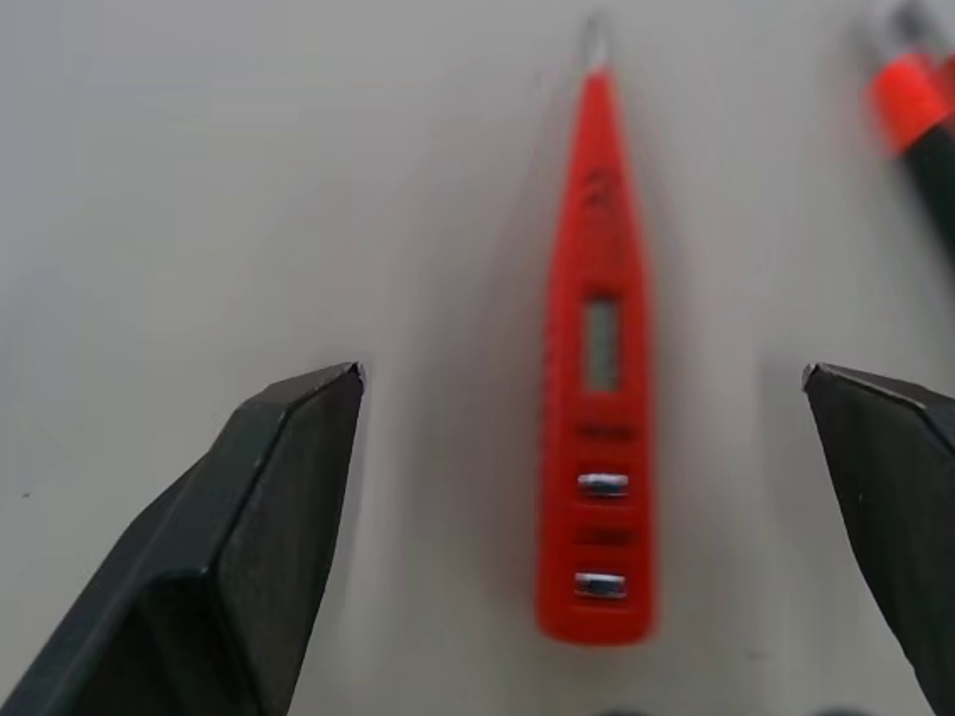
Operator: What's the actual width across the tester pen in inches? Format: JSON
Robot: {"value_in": 0.6}
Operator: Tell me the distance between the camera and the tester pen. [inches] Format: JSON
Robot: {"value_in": 4.0}
